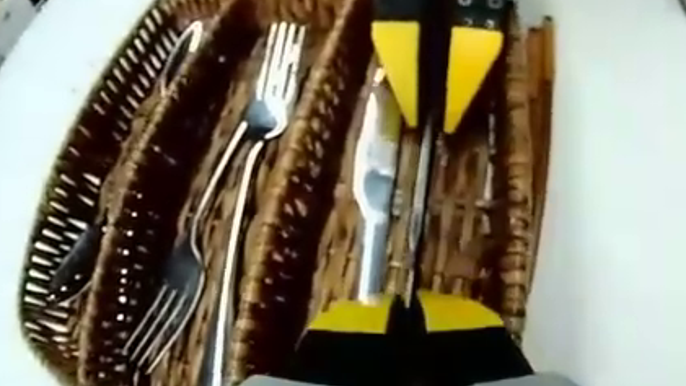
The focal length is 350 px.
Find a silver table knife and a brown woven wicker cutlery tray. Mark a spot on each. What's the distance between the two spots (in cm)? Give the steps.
Silver table knife: at (380, 129), depth ≈ 16.9 cm
Brown woven wicker cutlery tray: at (145, 147), depth ≈ 14.0 cm
Offset across the image ≈ 11.5 cm
Depth offset = 16.9 − 14.0 = 2.9 cm
Distance = √(offset across the image² + depth offset²) = √(11.5² + 2.9²) = 11.9 cm
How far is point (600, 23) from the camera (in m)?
0.214
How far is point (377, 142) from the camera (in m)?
0.166
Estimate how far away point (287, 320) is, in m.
0.119
